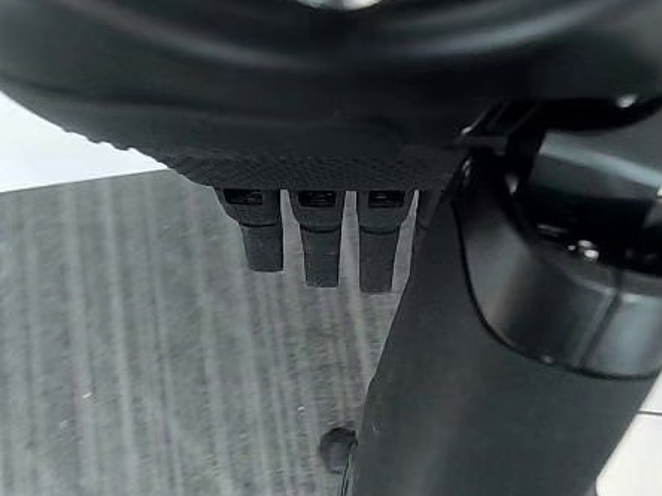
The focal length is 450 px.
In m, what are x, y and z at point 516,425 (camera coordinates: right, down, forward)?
(0.025, 0.024, 0.060)

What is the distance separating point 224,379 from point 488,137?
56.5 cm

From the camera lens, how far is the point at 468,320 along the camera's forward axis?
0.06 metres

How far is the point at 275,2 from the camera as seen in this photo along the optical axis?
47 millimetres

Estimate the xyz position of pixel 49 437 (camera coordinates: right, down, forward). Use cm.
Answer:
(-33.5, 22.7, 56.7)

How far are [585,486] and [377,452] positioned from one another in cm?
3.4

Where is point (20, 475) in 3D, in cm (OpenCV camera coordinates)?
(-36.6, 27.0, 56.0)

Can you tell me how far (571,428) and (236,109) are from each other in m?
0.06

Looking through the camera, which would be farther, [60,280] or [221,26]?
[60,280]

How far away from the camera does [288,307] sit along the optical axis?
592 mm

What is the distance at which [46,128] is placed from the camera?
1.781 feet

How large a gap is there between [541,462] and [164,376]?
582mm

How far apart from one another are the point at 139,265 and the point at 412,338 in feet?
1.95

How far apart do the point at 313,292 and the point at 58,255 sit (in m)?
0.33

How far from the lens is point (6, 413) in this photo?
22.60 inches

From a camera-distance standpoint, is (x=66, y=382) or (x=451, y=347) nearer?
(x=451, y=347)

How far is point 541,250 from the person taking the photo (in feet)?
0.17

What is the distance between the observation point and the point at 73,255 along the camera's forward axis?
610 mm

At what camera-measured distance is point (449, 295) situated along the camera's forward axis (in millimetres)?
62

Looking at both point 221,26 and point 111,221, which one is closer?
point 221,26

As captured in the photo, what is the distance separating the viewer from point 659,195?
5.4cm
